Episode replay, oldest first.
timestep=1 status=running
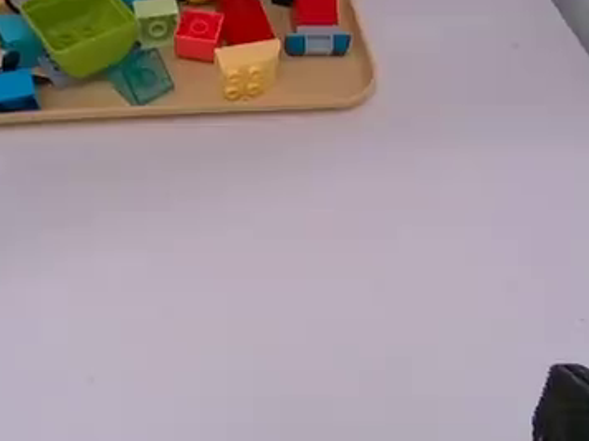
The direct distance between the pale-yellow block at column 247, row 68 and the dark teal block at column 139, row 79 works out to 0.08 meters.
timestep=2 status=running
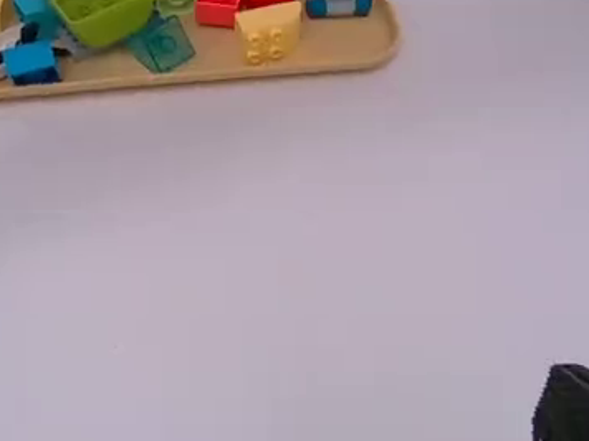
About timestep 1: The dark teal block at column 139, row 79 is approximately 0.04 meters in width.
